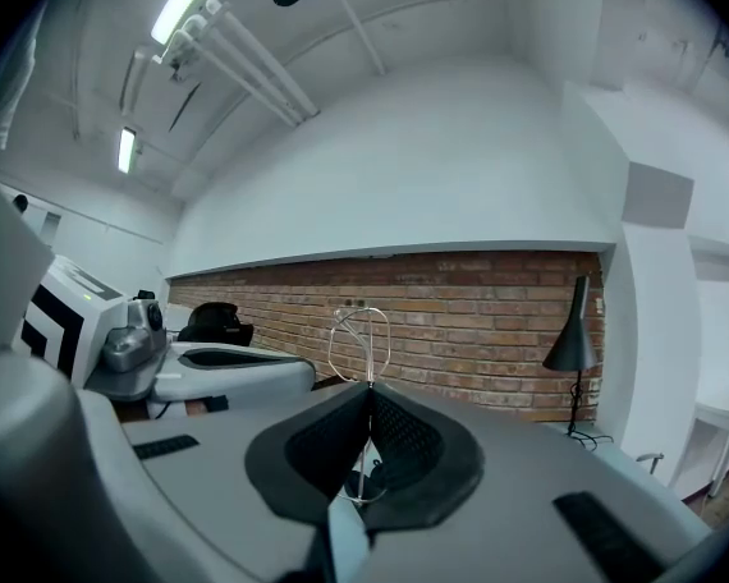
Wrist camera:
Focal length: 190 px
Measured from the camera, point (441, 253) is 0.784 metres away.
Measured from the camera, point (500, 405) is 0.571 metres away.
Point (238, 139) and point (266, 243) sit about 1.951 metres from each other.
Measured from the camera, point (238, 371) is 0.095 metres away.
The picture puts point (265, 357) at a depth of 0.123 metres.
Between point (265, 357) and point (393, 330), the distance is 0.739 metres.
